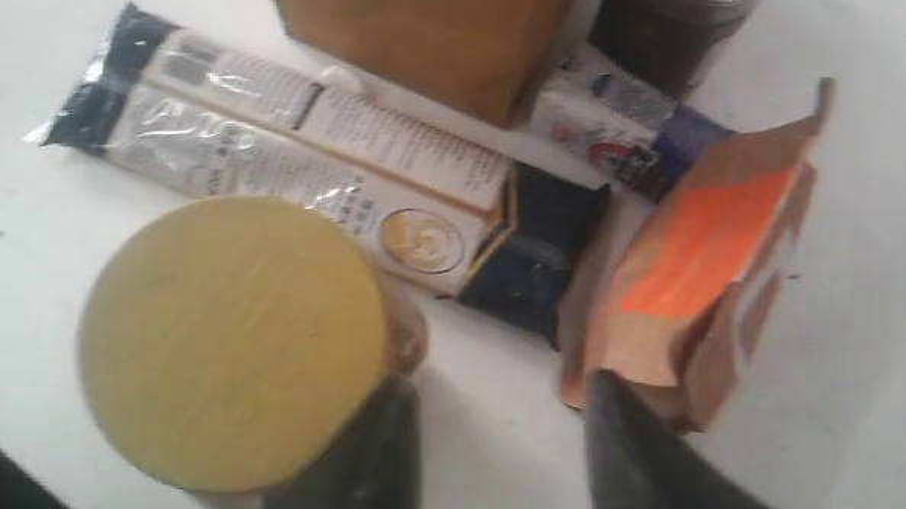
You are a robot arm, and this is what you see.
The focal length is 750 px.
Operator: How far forward of the tool tip is the pouch at x=711, y=258, along the tool axis? Answer in inches. Number only.
Robot: 5
Operator: How far must I push the gripper forward so the fingertips line up with the jar at x=229, y=332? Answer in inches. Number only.
Robot: 4
Operator: Identify whether the pouch at x=711, y=258 is left or right of the gripper in the image.
Robot: right
Operator: Left of the end effector or right of it, where's the jar at x=229, y=332?
Robot: left
